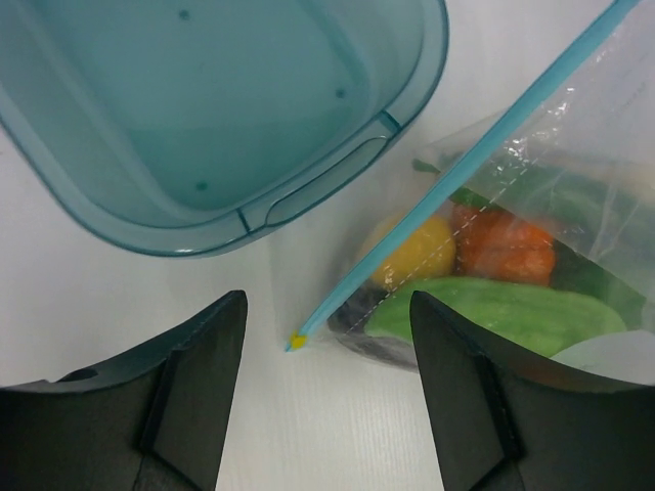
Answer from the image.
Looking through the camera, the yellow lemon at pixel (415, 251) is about 24 cm away.
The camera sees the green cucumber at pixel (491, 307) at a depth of 20 cm.
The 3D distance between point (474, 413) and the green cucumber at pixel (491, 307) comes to 13 cm.
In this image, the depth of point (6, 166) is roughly 29 cm.
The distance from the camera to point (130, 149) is 30 cm.
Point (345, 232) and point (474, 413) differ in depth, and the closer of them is point (474, 413).
